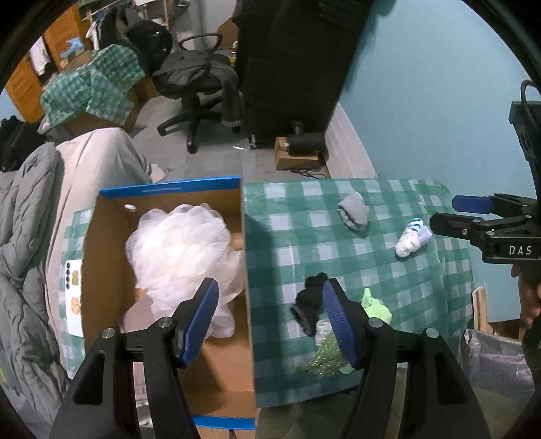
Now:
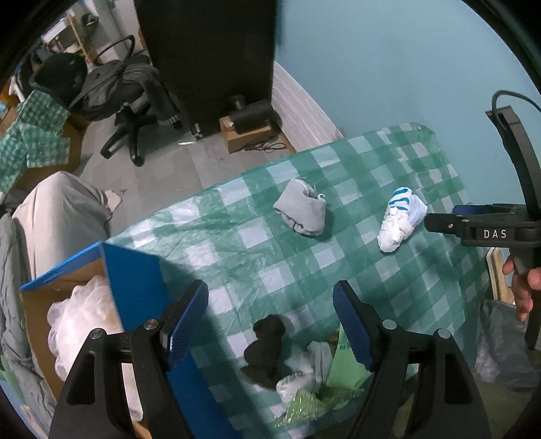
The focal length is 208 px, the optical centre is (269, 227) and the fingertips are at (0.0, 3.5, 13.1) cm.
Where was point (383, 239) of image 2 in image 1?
[399, 246]
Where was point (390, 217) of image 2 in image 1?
[406, 234]
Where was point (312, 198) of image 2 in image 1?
[365, 205]
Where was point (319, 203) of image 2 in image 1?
[367, 209]
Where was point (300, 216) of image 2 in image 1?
[355, 214]
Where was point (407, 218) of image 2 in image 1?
[417, 237]
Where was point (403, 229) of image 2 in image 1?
[413, 243]
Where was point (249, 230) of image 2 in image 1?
[316, 216]
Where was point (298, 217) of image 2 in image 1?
[354, 213]
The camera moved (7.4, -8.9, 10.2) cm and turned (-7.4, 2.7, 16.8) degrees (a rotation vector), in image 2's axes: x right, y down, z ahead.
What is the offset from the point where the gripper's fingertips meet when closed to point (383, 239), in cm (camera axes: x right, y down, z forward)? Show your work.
Match in image 1: (399, 246)
Lens distortion: too large to triangulate
Estimated depth ≈ 22.9 cm
Right of the camera ≈ 14.1 cm
Down from the camera ≈ 1.4 cm
Offset = (right, down, depth) - fingertips = (14.1, 1.4, 22.9) - (0.0, 3.5, 13.1) = (14.1, -2.1, 9.8) cm
Between the fingers? no
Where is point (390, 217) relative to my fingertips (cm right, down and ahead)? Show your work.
Match in image 1: (406, 234)
Lens distortion: too large to triangulate
Estimated depth ≈ 22.9 cm
Right of the camera ≈ 15.1 cm
Down from the camera ≈ -1.3 cm
Offset = (right, down, depth) - fingertips = (15.1, -1.3, 22.9) - (0.0, 3.5, 13.1) = (15.1, -4.8, 9.8) cm
Between the fingers? no
